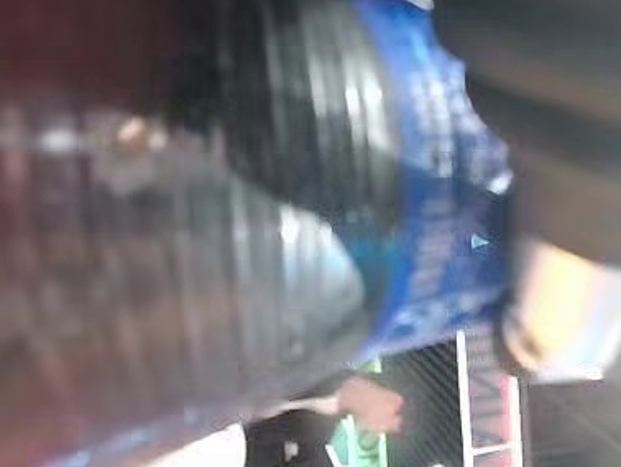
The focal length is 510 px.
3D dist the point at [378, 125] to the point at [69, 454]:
5.9 cm.
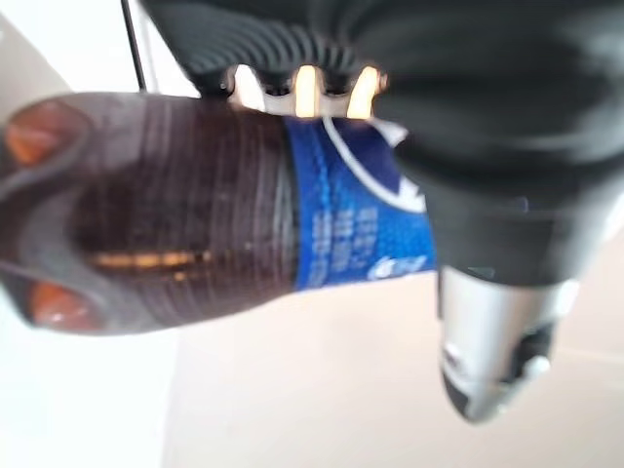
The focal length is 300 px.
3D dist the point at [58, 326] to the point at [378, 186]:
10.5 cm.
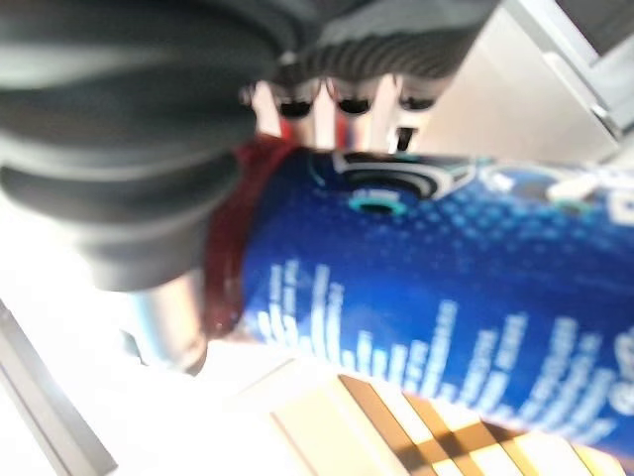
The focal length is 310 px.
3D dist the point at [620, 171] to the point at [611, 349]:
5.2 cm.
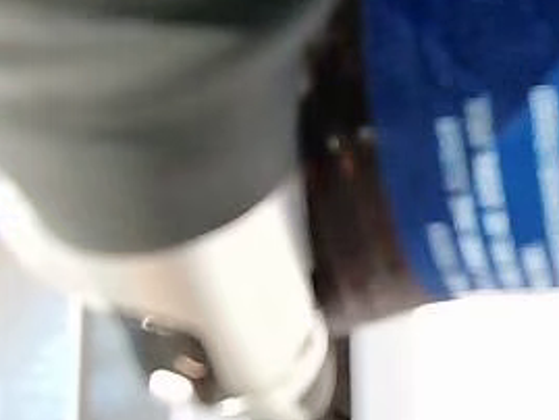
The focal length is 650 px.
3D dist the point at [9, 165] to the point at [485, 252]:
5.4 cm.
